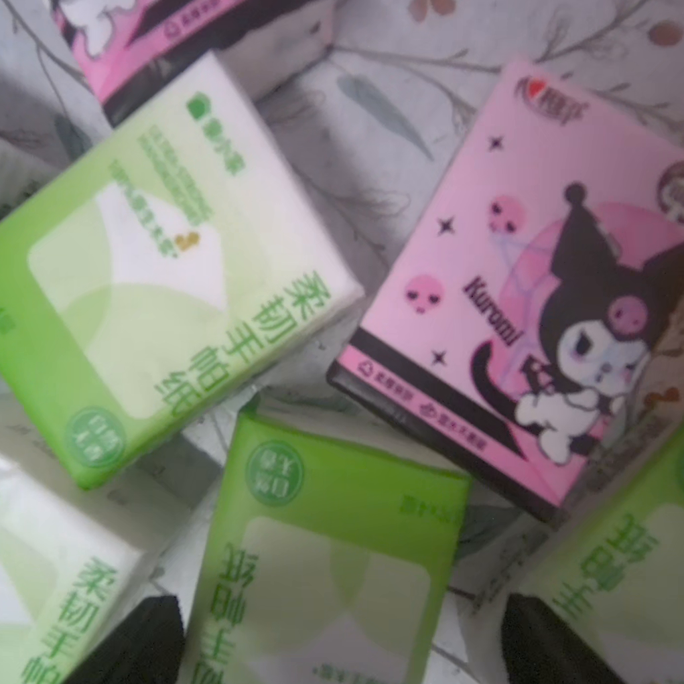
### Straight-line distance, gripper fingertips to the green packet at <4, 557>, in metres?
Looks like 0.073 m.

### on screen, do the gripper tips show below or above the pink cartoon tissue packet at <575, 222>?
In the photo, the gripper tips are below the pink cartoon tissue packet at <575, 222>.

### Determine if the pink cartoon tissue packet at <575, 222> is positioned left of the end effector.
No

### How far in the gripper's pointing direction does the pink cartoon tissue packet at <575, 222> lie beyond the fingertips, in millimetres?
Around 27 mm to go.

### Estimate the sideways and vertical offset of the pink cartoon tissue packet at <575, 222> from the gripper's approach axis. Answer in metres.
Go 0.044 m to the right and 0.073 m up.

